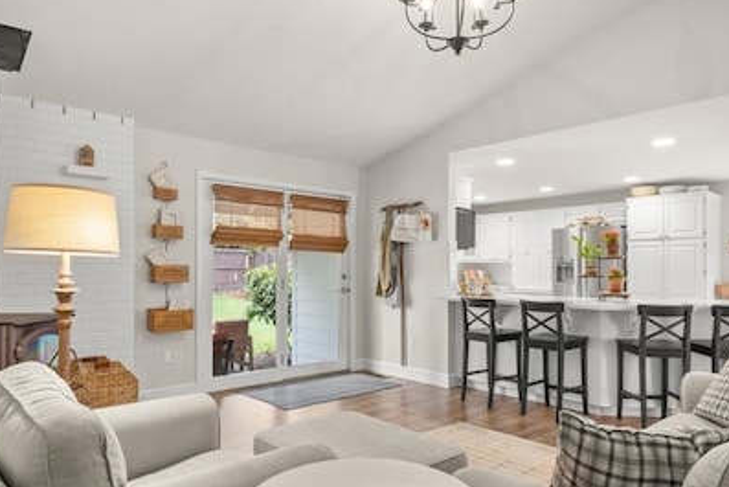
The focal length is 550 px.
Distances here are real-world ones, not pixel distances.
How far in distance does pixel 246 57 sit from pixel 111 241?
203cm

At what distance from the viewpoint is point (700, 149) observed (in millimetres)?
5071

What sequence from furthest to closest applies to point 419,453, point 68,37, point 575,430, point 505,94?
point 505,94, point 68,37, point 419,453, point 575,430

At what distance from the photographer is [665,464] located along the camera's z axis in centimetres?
114

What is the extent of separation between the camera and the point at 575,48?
14.3 ft

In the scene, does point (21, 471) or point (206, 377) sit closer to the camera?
point (21, 471)

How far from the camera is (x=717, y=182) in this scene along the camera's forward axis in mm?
6656

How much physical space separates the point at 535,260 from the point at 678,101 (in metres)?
4.45

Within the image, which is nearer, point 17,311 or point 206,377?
point 17,311

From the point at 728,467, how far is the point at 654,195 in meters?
6.45

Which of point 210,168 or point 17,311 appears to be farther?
point 210,168

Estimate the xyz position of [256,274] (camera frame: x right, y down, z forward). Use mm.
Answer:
(-1068, 323, 5487)

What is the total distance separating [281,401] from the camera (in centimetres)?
466

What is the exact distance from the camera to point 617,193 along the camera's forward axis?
7380 millimetres

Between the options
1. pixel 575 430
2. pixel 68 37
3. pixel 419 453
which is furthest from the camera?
pixel 68 37

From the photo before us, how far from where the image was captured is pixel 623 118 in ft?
13.5

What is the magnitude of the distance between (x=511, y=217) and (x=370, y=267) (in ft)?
10.5

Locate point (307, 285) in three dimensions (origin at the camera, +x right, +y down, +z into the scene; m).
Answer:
(-0.61, 0.47, 6.00)

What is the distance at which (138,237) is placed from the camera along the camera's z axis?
463 centimetres

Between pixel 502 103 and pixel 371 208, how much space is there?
1.96 metres

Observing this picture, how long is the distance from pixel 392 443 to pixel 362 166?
173 inches

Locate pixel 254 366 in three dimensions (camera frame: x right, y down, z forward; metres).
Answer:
(-1.09, 1.24, 5.45)

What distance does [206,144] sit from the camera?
5.11 meters
